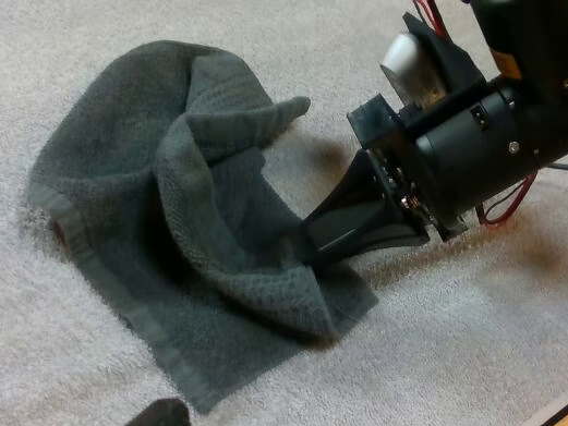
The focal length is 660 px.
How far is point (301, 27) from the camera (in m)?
0.566
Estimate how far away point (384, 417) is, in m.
0.388
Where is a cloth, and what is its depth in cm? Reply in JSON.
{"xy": [168, 215], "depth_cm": 39.1}
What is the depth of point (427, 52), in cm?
37.1
